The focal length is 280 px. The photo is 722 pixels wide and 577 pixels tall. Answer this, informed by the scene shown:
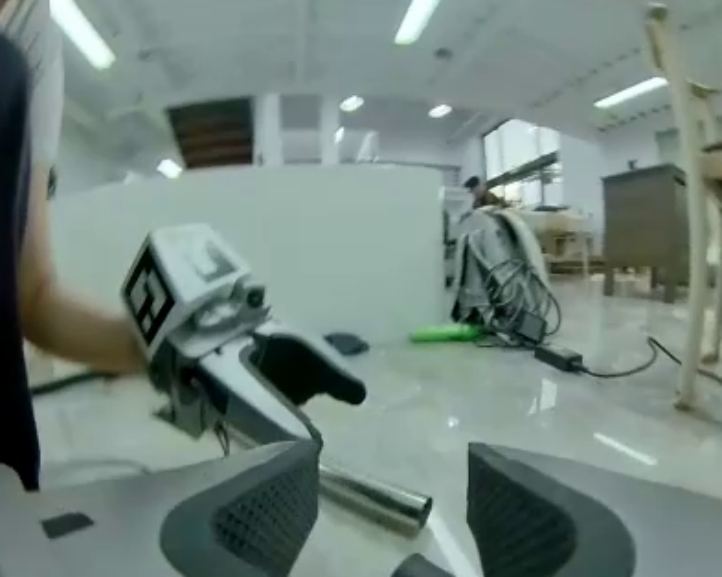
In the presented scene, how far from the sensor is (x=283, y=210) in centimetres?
84.2

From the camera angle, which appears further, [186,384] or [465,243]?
[465,243]

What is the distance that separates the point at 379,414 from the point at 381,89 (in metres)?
4.190

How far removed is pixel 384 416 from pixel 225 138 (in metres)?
4.751

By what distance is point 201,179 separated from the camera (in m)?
0.793

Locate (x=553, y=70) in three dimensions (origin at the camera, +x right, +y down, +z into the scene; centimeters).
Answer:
(247.9, -298.8, 268.4)

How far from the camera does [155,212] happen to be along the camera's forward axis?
0.781 metres

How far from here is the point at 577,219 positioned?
2521 millimetres

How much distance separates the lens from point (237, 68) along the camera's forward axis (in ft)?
9.192

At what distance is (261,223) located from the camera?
83.5cm

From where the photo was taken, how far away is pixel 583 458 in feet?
0.789

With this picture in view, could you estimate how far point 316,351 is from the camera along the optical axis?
0.239m

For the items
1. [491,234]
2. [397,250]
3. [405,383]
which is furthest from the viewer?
[397,250]

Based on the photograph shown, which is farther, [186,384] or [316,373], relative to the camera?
[316,373]

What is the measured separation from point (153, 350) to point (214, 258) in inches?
3.33

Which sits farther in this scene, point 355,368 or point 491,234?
point 491,234

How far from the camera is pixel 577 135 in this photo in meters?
3.755

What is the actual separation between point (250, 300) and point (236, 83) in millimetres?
4102

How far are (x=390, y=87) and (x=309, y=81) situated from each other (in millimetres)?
1088

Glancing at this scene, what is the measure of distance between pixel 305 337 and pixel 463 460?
9.91 inches

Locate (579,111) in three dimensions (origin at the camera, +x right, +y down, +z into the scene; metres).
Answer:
(3.470, -2.990, 3.334)

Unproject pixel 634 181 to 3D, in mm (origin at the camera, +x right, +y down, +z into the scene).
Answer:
(1495, -632, 1077)

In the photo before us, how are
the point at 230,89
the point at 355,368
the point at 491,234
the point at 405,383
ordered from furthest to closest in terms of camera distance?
1. the point at 230,89
2. the point at 491,234
3. the point at 355,368
4. the point at 405,383
